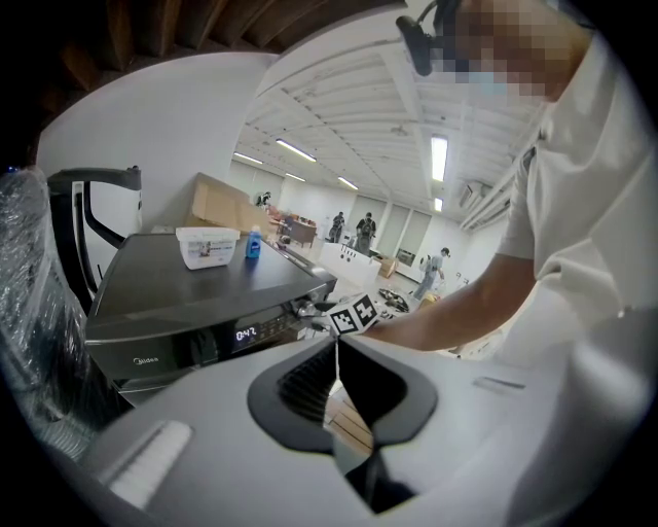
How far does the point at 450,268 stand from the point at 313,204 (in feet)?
16.40

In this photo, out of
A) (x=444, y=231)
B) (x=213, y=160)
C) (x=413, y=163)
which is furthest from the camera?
(x=444, y=231)

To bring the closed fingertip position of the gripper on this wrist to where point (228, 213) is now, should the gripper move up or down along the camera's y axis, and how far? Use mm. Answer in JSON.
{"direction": "up", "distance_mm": 355}

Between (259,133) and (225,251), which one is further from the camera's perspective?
(259,133)

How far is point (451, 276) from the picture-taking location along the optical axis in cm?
416.8

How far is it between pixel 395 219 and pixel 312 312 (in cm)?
517.6

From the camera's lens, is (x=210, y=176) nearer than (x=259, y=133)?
Yes

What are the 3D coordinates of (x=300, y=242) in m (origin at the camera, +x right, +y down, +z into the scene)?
(-0.985, -0.558, 4.758)

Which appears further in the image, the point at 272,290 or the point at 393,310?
the point at 393,310

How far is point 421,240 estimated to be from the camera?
466.3 centimetres

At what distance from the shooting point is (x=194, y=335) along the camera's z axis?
0.646 ft

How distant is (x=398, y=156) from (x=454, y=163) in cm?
113.9

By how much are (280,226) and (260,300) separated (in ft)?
16.23

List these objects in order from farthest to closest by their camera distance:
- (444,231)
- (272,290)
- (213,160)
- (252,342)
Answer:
(444,231), (213,160), (272,290), (252,342)

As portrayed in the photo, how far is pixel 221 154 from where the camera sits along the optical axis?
3.845 feet

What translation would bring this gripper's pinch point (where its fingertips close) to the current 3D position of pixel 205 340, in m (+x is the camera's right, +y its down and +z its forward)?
(-0.237, 0.091, 0.104)

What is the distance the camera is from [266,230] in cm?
110.6

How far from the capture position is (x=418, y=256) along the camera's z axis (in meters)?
4.72

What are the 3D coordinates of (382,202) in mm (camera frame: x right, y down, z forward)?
(1697, -1944, 4878)

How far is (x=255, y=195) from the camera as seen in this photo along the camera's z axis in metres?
4.93

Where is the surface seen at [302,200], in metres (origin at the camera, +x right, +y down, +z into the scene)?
(-1.027, -2.093, 5.145)

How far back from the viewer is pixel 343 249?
3784mm

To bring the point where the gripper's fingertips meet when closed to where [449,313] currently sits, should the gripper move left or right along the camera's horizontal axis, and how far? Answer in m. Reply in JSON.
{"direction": "right", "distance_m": 0.220}

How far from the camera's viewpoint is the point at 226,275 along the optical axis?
36.9 cm

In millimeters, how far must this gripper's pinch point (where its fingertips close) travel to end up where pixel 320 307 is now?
357

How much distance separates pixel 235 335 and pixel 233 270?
20.5cm

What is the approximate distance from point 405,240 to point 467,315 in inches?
204.50
